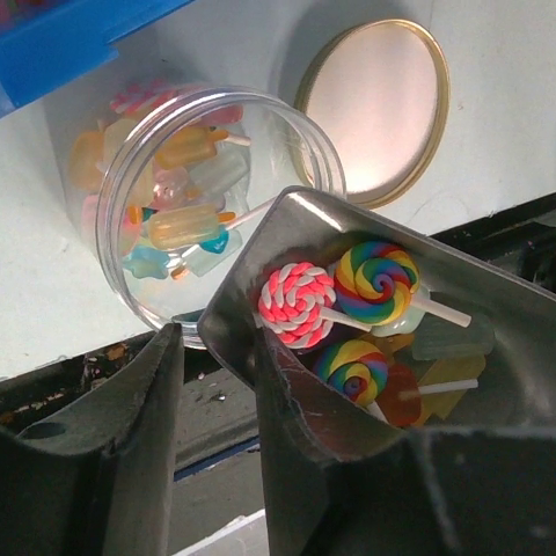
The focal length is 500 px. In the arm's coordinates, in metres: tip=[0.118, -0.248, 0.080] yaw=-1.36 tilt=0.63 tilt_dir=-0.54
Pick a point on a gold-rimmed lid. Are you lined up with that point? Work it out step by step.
Gold-rimmed lid: at (372, 95)
Spot straight below the gripper: (205, 327)
Gap right in the picture ≈ 0.115 m
Gap up in the picture ≈ 0.059 m
Picture right, in the arm's axes = (cos(yaw), sin(yaw)) = (cos(-1.36), sin(-1.36)) = (0.209, -0.978)
Picture up, in the arm's axes = (-sin(yaw), cos(yaw)) = (0.978, 0.209)
Move = gap right · picture right + gap up · picture up = 0.115 · (0.209, -0.978) + 0.059 · (0.978, 0.209) = (0.082, -0.100) m
Goal = tip + move = (0.118, -0.248) + (0.082, -0.100) = (0.200, -0.348) m
Distance to move = √(0.082² + (-0.100)²) = 0.129 m
Lined up (within 0.02 m)? 0.129 ≥ 0.02, so no
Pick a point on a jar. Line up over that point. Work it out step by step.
Jar: at (188, 153)
Spot straight below the gripper: (205, 327)
Gap right in the picture ≈ 0.016 m, after correcting for the viewing angle (in raw pixels, the point is left of the landing spot)
Gap up in the picture ≈ 0.044 m
Picture right, in the arm's axes = (cos(yaw), sin(yaw)) = (cos(-1.36), sin(-1.36)) = (0.209, -0.978)
Picture up, in the arm's axes = (-sin(yaw), cos(yaw)) = (0.978, 0.209)
Move = gap right · picture right + gap up · picture up = 0.016 · (0.209, -0.978) + 0.044 · (0.978, 0.209) = (0.046, -0.006) m
Goal = tip + move = (0.118, -0.248) + (0.046, -0.006) = (0.164, -0.254) m
Distance to move = √(0.046² + (-0.006)²) = 0.046 m
Lined up already (within 0.02 m)? 0.046 ≥ 0.02, so no
